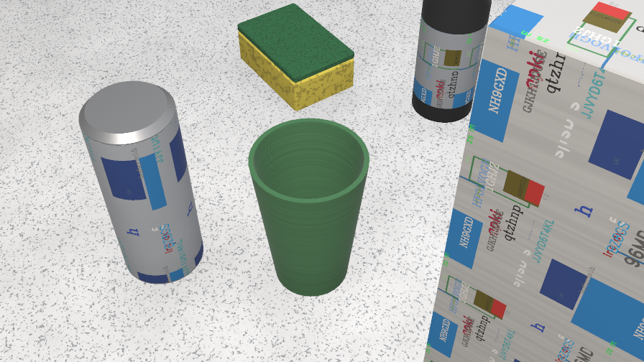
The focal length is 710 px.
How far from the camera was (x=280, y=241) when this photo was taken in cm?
42.5

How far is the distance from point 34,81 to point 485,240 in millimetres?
483

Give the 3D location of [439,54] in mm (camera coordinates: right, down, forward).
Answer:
(89, -95, 539)

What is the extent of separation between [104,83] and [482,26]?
324 mm

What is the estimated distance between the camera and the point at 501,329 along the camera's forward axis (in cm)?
30.3

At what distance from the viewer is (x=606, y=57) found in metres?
0.203

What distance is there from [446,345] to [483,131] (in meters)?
0.134

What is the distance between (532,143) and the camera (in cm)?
23.2

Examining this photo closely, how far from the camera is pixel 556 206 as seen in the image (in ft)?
0.794

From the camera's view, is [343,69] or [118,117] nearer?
[118,117]

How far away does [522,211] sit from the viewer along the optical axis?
0.254 metres

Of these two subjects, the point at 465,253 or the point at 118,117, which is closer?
the point at 465,253

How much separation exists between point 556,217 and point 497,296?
58mm

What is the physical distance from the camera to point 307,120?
432 mm

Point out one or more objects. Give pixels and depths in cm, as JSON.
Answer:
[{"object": "cup", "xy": [310, 224], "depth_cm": 40.1}, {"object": "can", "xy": [144, 179], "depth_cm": 39.9}, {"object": "sponge", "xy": [296, 56], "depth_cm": 58.6}]

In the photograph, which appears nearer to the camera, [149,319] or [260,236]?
[149,319]

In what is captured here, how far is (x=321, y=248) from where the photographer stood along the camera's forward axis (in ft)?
1.385

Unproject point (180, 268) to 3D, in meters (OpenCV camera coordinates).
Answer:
(-0.092, 0.057, 0.465)
